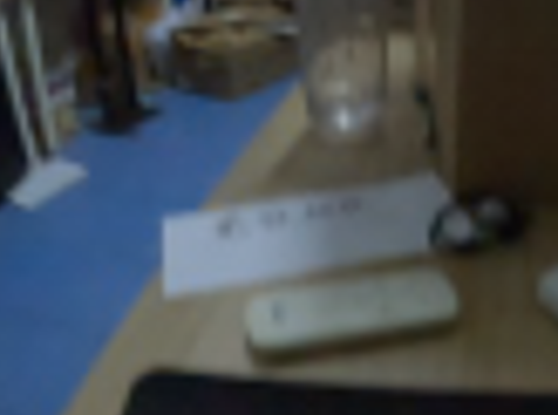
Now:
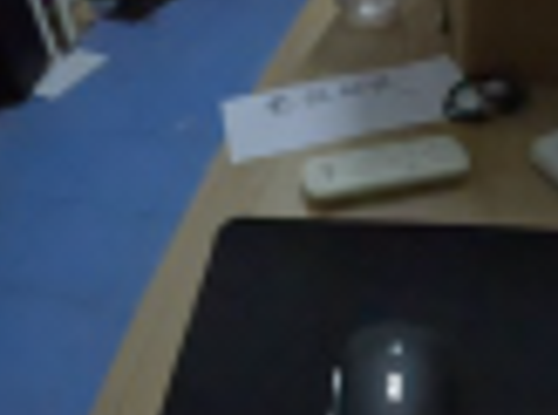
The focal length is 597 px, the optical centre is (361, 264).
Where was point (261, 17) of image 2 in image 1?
[245, 138]
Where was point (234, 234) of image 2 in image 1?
[150, 396]
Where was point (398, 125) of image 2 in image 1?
[371, 256]
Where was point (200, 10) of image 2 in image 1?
[183, 128]
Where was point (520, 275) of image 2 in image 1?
out of view
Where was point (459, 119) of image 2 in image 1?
[447, 249]
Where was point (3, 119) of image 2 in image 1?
out of view
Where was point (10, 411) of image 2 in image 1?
out of view
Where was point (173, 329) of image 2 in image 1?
out of view
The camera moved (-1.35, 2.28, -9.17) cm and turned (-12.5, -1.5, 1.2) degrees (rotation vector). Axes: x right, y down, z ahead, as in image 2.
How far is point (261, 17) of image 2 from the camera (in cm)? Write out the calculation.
In image 1: (245, 138)
Lens distortion: too large to triangulate
Depth ≈ 216.6 cm
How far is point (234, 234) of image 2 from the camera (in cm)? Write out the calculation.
In image 1: (150, 396)
Lens distortion: too large to triangulate
Depth ≈ 38.7 cm
